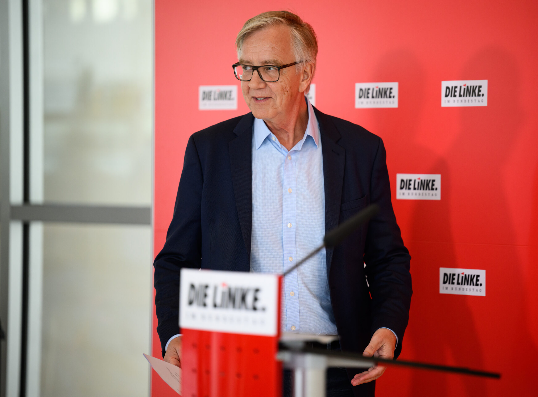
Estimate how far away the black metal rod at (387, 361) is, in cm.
317.1
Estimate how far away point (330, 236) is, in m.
3.463
